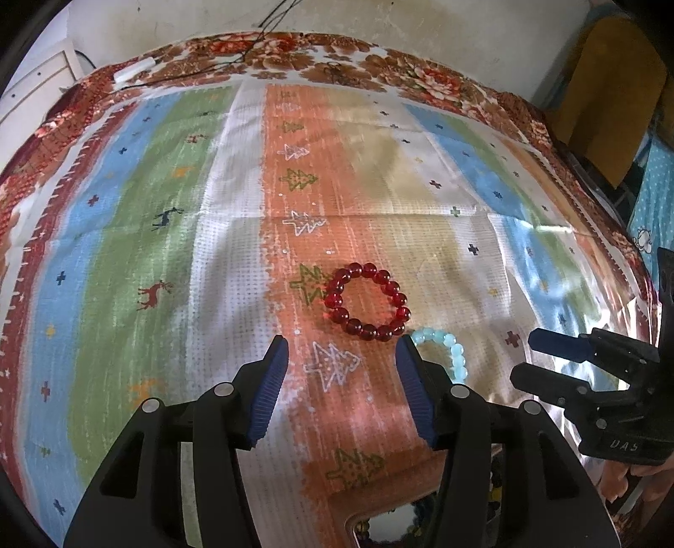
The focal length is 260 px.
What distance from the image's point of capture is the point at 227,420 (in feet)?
0.211

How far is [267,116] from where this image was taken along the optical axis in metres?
0.351

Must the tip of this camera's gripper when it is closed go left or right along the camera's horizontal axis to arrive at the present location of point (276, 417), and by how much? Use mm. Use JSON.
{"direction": "left", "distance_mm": 44}

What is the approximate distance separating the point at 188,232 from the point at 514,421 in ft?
0.878

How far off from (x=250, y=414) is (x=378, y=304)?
0.166 metres

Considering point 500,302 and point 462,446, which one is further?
point 500,302

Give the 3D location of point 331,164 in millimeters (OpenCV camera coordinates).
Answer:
(-13, -148, 313)

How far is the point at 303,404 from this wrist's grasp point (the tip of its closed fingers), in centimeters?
6.9

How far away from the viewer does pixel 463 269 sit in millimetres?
266

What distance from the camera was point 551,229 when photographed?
1.280 ft

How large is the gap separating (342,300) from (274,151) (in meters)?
0.225

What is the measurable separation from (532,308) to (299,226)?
302mm

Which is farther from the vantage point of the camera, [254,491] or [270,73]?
[270,73]

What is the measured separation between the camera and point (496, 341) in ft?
0.744

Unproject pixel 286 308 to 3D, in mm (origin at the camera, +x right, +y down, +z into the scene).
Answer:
(-44, 24, 201)

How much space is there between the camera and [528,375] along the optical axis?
0.384 feet

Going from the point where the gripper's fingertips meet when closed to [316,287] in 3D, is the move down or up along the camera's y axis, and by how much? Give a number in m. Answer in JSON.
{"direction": "up", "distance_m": 0.027}

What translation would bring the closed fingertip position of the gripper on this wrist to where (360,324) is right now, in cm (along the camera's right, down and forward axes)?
(1.5, 0.2, 7.3)

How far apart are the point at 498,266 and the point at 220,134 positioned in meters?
0.421

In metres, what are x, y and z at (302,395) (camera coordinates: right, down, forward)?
(-0.027, 0.083, 0.168)

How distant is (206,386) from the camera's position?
151 mm

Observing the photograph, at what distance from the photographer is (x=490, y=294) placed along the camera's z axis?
257 mm

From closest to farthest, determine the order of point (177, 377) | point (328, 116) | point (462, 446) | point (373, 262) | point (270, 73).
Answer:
point (462, 446), point (177, 377), point (373, 262), point (328, 116), point (270, 73)

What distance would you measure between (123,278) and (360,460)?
24.8 centimetres

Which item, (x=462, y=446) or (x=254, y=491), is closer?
(x=462, y=446)

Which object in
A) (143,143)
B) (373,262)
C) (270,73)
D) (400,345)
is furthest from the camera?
(270,73)

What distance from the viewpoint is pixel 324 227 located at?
25.4cm
